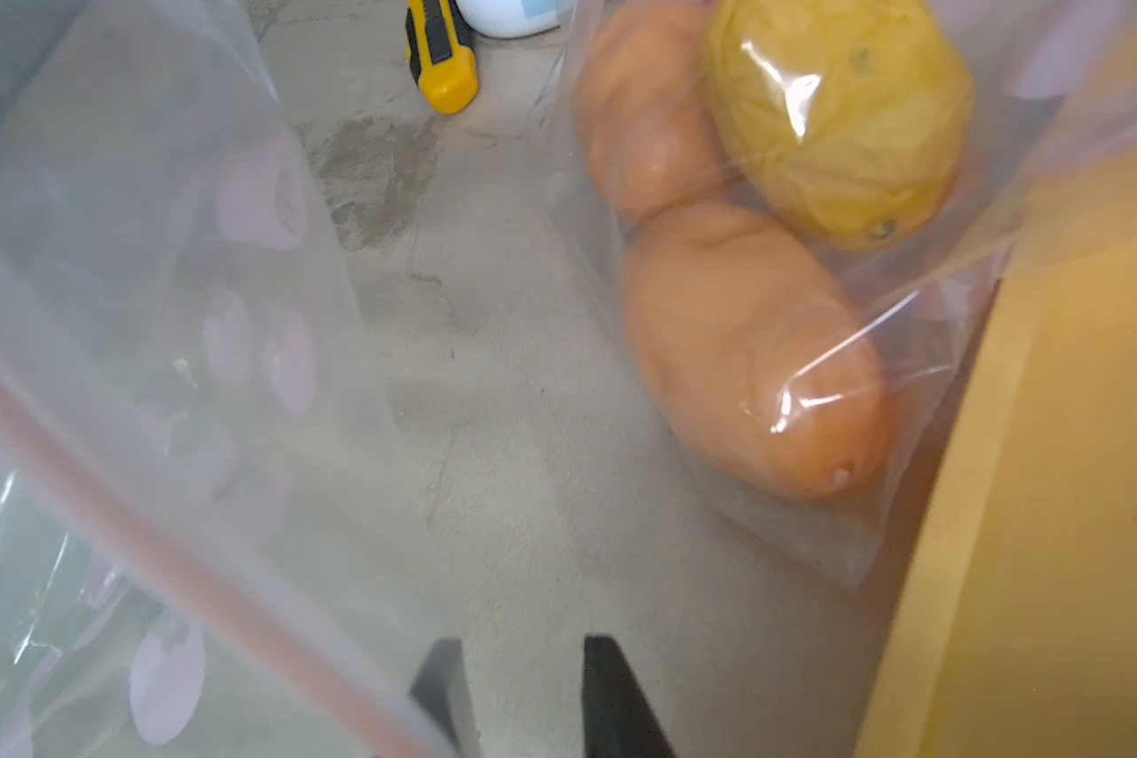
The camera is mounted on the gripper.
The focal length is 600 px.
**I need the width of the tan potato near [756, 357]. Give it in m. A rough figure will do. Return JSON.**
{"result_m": 0.05}

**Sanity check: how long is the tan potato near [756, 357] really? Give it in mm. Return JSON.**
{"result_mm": 86}

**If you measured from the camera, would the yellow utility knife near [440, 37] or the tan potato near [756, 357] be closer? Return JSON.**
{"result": "tan potato"}

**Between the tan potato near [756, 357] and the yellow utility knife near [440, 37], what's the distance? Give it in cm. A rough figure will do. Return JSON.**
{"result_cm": 26}

